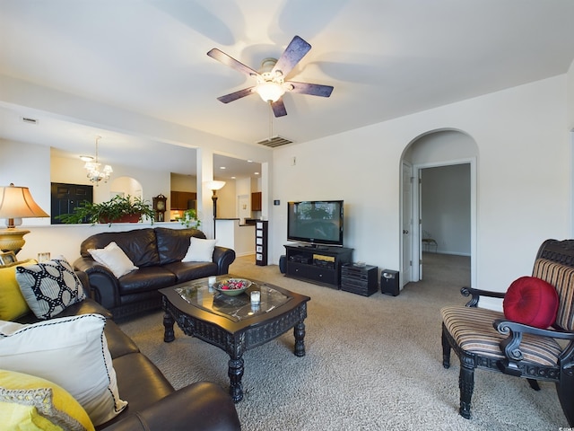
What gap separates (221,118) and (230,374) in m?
3.29

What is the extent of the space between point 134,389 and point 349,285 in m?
3.07

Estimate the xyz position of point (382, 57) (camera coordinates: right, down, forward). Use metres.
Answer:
(0.88, -1.46, 2.24)

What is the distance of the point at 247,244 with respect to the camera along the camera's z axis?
22.0 feet

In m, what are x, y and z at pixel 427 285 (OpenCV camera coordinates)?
(2.31, 1.16, 3.99)

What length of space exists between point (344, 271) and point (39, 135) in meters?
5.65

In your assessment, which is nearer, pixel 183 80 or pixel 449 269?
pixel 183 80

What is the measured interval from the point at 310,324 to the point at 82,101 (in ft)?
12.4

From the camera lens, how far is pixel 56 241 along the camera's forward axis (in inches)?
122

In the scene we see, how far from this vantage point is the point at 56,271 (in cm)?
182

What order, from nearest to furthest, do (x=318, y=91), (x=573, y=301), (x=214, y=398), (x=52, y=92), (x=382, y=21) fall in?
1. (x=214, y=398)
2. (x=573, y=301)
3. (x=382, y=21)
4. (x=318, y=91)
5. (x=52, y=92)

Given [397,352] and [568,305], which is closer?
[568,305]

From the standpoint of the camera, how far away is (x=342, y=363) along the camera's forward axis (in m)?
1.93

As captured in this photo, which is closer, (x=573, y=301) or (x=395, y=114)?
(x=573, y=301)

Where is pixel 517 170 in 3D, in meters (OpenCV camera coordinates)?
(2.67, -0.52, 2.81)

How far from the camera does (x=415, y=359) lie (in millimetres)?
1971

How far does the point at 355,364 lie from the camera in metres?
1.92

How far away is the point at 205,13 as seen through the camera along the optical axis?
5.77 ft

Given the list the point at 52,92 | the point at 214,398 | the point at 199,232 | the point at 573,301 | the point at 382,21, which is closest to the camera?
the point at 214,398

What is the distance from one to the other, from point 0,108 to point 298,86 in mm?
3957

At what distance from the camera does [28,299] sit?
1604 mm

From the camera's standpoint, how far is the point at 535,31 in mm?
1938

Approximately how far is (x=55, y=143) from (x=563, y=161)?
7691 mm
